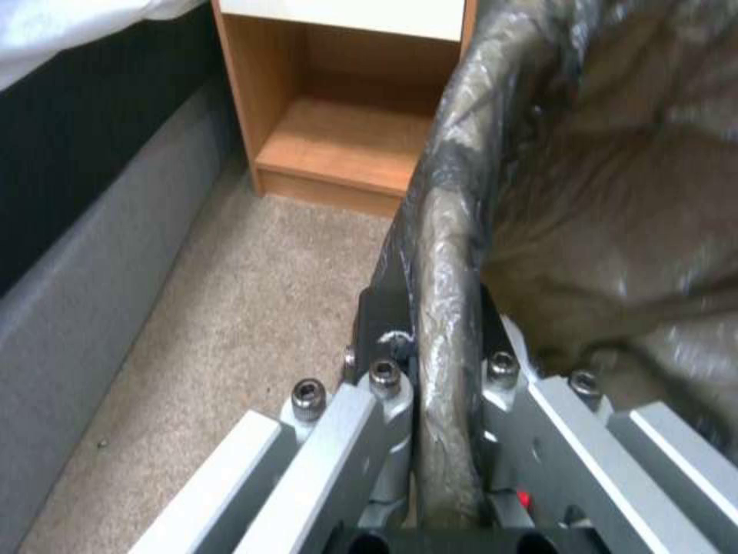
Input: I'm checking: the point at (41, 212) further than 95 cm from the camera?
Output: no
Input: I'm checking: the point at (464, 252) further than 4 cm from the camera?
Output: yes
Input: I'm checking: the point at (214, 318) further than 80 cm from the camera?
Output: no
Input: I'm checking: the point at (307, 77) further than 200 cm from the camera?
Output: no
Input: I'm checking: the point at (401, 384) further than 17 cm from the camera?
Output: no
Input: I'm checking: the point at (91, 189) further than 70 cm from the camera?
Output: no
